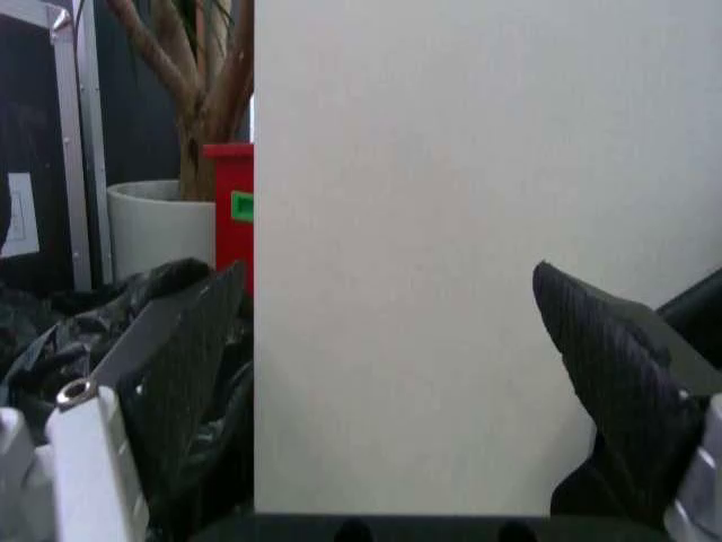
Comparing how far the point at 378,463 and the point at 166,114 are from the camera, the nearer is the point at 378,463.
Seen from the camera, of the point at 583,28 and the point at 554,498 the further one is the point at 554,498.
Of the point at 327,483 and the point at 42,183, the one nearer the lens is the point at 327,483.
